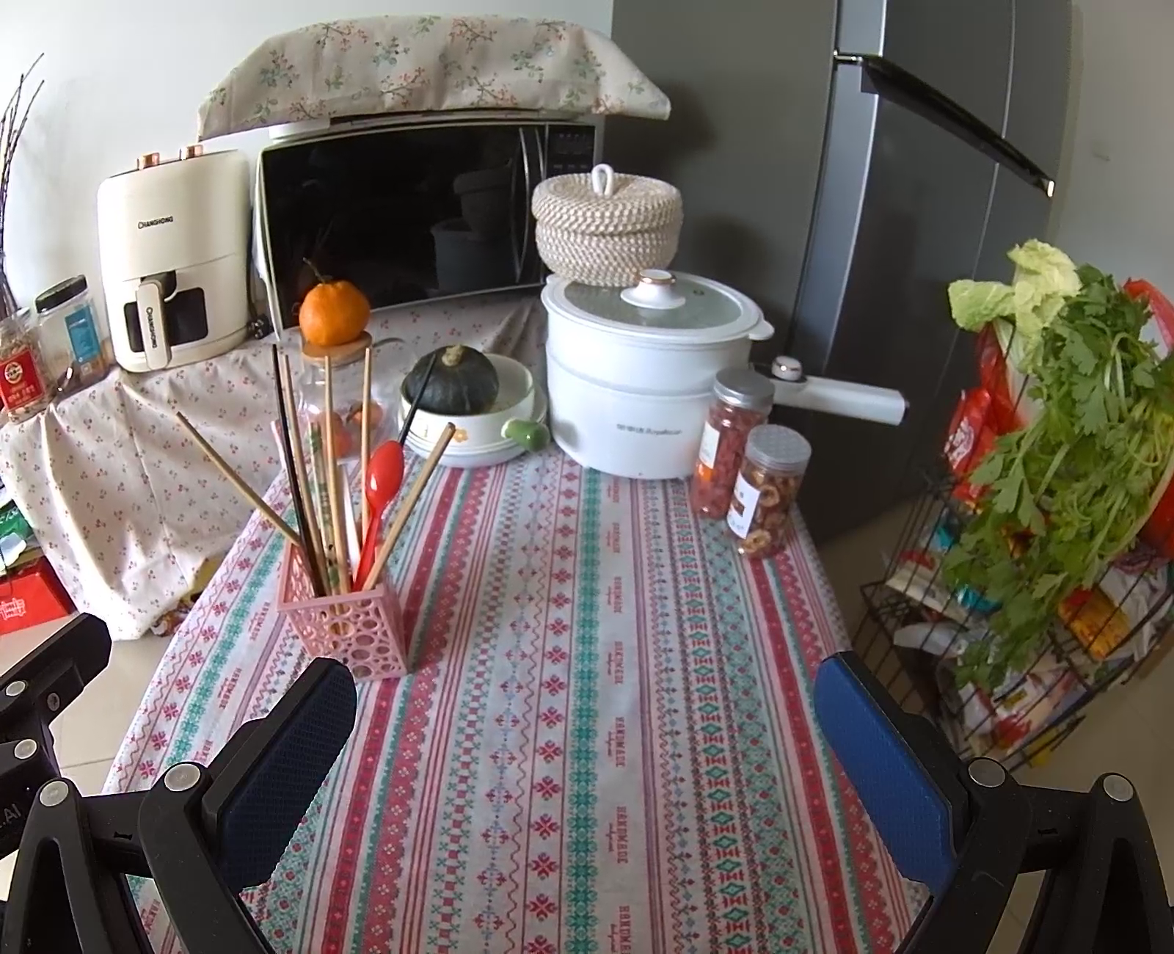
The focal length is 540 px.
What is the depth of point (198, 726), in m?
0.316
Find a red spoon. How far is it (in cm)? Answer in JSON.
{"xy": [385, 468], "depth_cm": 34.2}
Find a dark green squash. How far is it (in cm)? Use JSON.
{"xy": [462, 385], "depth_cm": 56.3}
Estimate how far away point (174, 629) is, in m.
0.702
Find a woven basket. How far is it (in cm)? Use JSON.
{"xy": [605, 227], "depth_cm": 50.5}
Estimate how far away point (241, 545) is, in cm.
47.5
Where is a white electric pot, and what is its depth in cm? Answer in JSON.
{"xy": [633, 359], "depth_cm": 49.6}
